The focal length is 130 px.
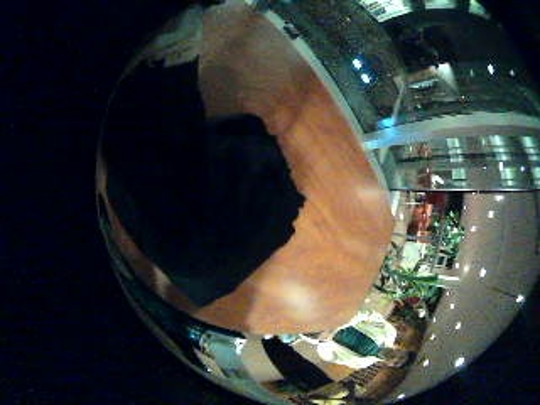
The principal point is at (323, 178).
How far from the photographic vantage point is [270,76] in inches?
7.84

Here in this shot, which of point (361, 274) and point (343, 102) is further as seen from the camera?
point (343, 102)

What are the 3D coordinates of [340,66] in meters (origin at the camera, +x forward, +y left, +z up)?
(0.581, -0.093, 0.650)

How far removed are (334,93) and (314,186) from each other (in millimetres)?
725

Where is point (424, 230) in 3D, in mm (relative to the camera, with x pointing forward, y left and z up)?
(3498, -3518, -1824)

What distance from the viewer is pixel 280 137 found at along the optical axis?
0.731 feet

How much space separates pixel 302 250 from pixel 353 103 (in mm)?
853

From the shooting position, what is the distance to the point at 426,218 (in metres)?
3.597

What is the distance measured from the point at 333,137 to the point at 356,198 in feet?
0.641

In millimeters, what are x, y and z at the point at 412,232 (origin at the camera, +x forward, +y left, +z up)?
(3684, -3122, -1895)

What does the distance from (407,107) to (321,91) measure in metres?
0.594

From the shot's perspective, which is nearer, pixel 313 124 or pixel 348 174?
pixel 313 124

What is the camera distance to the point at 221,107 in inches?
5.85

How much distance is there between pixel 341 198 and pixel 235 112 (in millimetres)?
302

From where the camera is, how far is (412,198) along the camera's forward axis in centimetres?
394.1

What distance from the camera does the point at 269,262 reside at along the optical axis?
0.652 feet

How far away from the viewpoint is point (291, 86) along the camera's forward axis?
9.11 inches

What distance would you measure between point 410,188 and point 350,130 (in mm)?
1071

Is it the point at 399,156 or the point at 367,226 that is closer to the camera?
the point at 367,226

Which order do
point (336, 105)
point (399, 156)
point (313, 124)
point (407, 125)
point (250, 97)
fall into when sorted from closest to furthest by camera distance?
point (250, 97) → point (313, 124) → point (336, 105) → point (407, 125) → point (399, 156)

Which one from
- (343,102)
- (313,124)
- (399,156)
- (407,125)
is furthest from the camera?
(399,156)

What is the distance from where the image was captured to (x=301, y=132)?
0.252 m

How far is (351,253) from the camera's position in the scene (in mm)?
364
